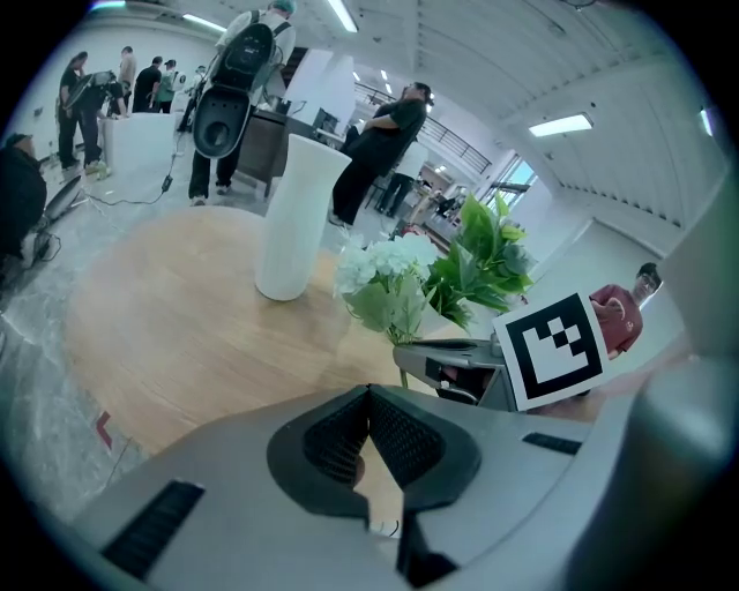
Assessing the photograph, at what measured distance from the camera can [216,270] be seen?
25.3cm

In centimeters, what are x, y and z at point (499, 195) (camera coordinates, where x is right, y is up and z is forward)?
(22.5, 17.7, 23.5)

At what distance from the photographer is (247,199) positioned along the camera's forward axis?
126.0cm

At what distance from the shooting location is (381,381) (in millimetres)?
283

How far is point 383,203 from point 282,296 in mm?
3109

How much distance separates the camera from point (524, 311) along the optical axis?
0.304 feet

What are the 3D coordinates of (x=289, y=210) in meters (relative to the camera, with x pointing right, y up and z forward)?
(-0.097, 0.107, 0.190)

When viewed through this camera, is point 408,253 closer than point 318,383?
Yes

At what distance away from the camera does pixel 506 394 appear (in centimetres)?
9.2

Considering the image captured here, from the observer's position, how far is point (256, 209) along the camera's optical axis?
4.027 feet

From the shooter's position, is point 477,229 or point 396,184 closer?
point 477,229

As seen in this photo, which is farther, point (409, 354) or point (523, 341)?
point (409, 354)

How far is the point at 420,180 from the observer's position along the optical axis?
9.144ft

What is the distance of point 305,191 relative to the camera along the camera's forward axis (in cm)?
17.7

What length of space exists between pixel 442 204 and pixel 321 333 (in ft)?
18.158

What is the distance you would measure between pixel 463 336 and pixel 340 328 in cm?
42.4

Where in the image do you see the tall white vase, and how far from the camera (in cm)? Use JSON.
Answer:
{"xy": [297, 215], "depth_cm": 19.6}

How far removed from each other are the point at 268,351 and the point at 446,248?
144.92 inches
